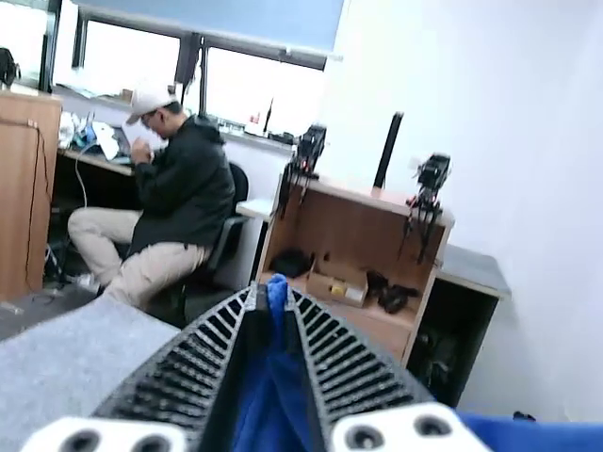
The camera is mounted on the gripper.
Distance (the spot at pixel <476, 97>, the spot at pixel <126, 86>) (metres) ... 1.76
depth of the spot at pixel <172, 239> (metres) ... 1.65
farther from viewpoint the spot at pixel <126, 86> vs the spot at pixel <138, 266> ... spot at pixel <126, 86>
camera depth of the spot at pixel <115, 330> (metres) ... 0.81
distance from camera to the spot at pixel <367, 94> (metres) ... 1.79
